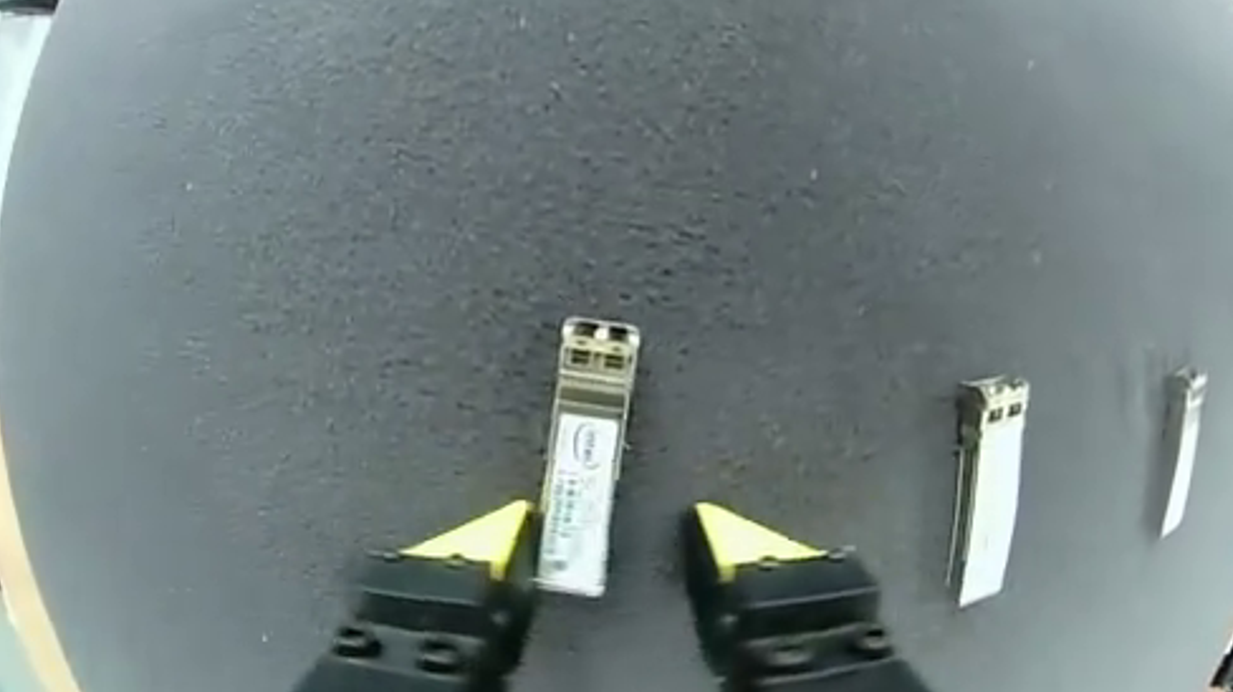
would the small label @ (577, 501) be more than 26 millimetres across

no

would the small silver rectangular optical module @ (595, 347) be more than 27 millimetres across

no

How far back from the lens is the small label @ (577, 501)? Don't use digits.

ninety-six millimetres

